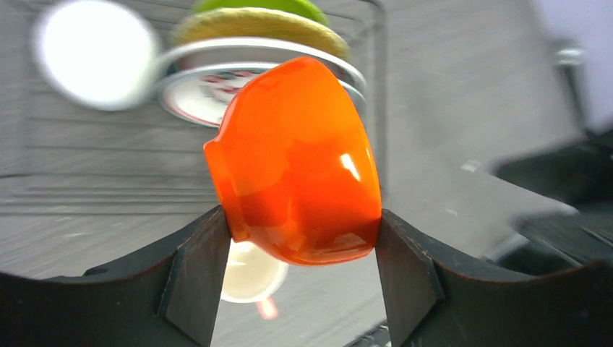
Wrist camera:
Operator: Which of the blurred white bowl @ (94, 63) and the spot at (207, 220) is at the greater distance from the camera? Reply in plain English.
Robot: That would be the blurred white bowl @ (94, 63).
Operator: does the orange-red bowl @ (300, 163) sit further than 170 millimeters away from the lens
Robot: No
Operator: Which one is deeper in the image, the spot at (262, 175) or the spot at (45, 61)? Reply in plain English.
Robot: That's the spot at (45, 61).
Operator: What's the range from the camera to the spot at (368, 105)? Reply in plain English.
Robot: 483 millimeters or so.
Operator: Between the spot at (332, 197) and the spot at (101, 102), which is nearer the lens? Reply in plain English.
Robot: the spot at (332, 197)
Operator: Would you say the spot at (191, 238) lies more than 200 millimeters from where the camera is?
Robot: No
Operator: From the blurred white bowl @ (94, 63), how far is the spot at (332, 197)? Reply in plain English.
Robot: Roughly 333 millimeters.
